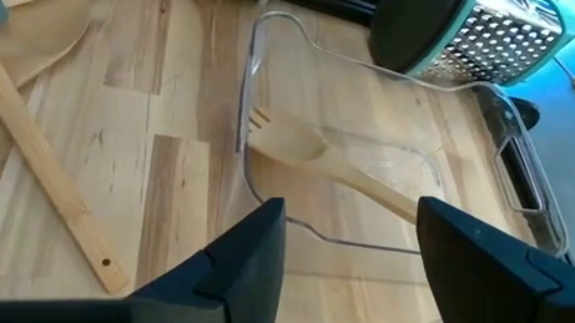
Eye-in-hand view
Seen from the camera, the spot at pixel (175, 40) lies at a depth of 0.387 metres.
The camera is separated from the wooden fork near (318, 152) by 0.337 metres.
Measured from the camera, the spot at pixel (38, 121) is 0.300 metres away.
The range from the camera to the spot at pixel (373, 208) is 0.373 metres.
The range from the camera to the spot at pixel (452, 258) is 0.083 metres.
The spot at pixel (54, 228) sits 0.270 metres from the camera.
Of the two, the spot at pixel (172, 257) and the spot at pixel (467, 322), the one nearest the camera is the spot at pixel (467, 322).
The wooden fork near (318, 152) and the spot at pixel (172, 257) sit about 0.137 metres from each other.
